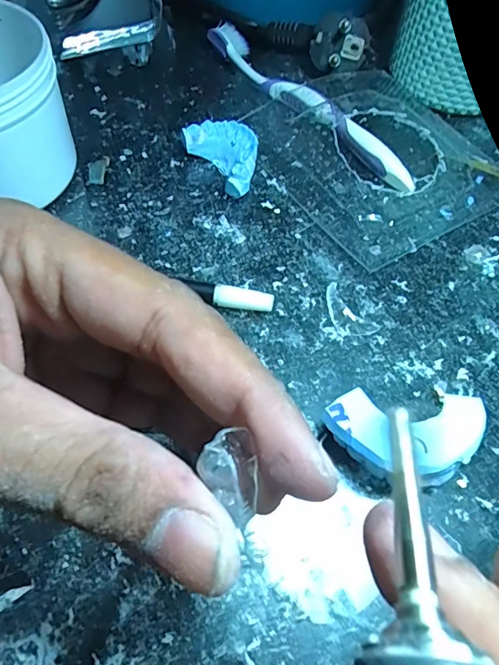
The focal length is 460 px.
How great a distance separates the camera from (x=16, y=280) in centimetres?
10.0

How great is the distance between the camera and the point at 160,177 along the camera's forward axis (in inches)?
9.66

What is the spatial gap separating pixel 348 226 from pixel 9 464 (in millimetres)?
194

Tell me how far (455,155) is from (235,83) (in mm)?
146

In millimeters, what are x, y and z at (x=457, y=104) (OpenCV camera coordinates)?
(131, -144, 291)

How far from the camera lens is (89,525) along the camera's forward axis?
83mm

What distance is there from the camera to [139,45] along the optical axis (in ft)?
0.993

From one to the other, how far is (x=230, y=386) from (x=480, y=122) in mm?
298

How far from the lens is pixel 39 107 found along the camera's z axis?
0.631ft

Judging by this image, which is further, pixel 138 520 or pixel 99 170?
pixel 99 170

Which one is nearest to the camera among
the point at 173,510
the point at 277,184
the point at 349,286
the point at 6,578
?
the point at 173,510

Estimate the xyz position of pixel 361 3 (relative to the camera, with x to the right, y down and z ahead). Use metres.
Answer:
(0.086, -0.253, 0.354)

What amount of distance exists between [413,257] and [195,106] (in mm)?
163

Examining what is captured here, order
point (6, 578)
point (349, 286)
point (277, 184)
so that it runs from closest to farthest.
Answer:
point (6, 578), point (349, 286), point (277, 184)

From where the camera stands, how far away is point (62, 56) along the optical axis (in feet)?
0.984

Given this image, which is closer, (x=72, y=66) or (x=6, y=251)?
(x=6, y=251)

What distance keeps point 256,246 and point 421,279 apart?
82mm

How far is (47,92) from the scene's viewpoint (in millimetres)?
194

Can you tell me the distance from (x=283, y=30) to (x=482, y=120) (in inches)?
5.82

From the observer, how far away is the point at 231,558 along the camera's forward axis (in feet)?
0.258

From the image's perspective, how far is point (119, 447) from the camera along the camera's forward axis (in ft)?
0.280

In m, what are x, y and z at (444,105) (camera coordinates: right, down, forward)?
(0.124, -0.145, 0.293)

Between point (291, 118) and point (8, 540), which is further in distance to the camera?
point (291, 118)
